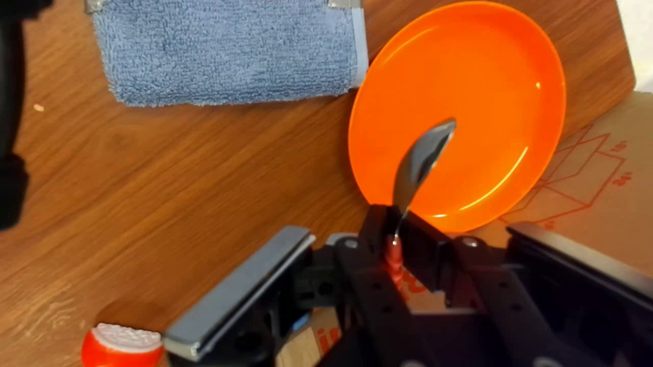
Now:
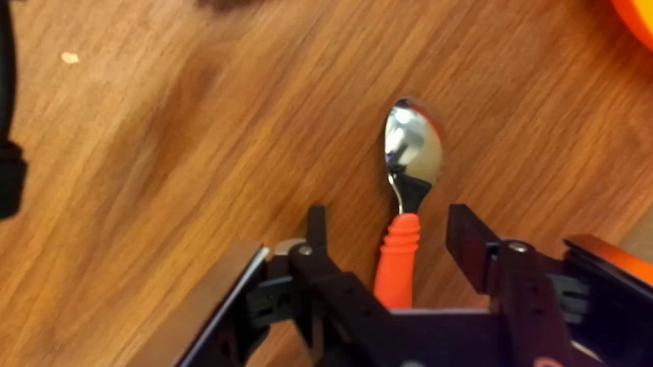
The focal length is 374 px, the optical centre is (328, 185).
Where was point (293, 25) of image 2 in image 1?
[174, 127]
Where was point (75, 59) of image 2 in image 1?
[41, 109]
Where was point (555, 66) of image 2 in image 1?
[323, 188]
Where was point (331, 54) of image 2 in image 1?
[193, 147]
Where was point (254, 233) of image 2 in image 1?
[120, 227]
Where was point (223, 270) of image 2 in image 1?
on the gripper
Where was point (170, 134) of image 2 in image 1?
[85, 162]
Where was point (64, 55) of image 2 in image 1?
[35, 105]
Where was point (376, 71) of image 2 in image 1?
[217, 162]
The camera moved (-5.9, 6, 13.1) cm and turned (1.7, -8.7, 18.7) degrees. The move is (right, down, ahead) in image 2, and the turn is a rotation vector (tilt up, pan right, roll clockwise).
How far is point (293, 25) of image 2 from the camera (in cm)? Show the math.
Same point in image 1: (174, 127)
Lens distortion: small
With the camera's turn undone = (174, 127) rotated by (-1.7, 8.7, -18.7) degrees = (228, 181)
Disparity in y = 181 - 25 = 156 px
Pixels from centre = 181 - 185 = -4 px
Depth = (focal length * move down - pixels from centre * move ahead) / disparity = (374 * 6 - (-4) * 13.1) / 156 = (2244 - (-52.4)) / 156 = 2296.4 / 156 = 14.7 cm
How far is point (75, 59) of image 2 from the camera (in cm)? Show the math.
Same point in image 1: (41, 109)
Lens distortion: small
With the camera's turn undone = (41, 109) rotated by (-1.7, 8.7, -18.7) degrees = (116, 205)
Disparity in y = 205 - 59 = 146 px
Pixels from centre = 205 - 185 = 20 px
Depth = (focal length * move down - pixels from centre * move ahead) / disparity = (374 * 6 - 20 * 13.1) / 146 = (2244 - 262) / 146 = 1982 / 146 = 13.6 cm
